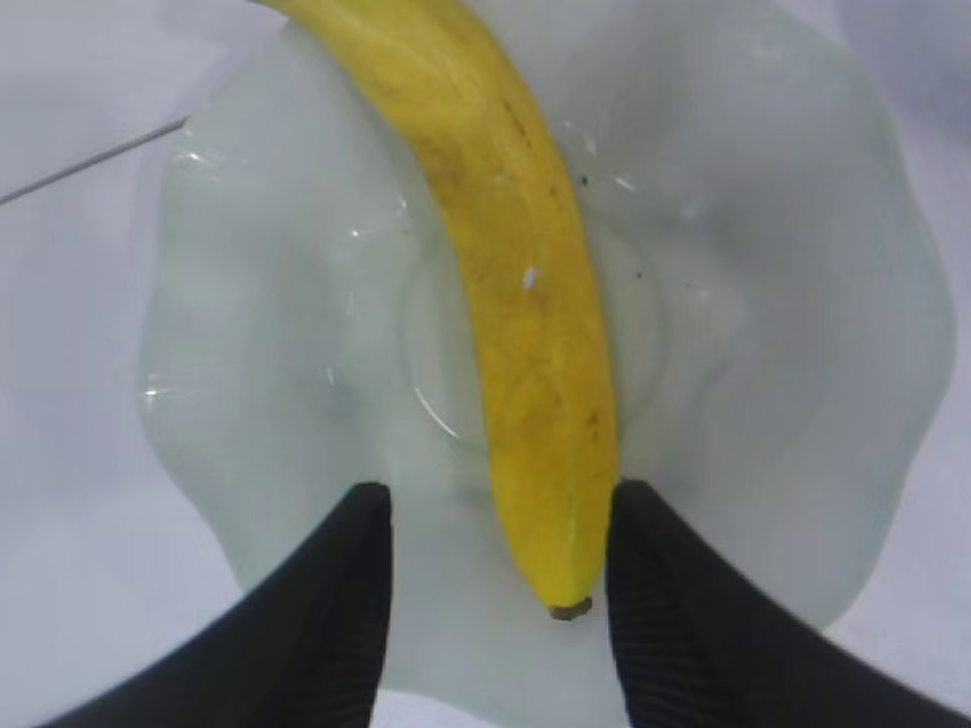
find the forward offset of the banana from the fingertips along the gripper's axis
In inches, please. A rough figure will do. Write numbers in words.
four inches
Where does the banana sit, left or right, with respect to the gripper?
left
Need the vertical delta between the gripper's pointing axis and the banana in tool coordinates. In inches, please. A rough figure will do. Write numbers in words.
three inches up
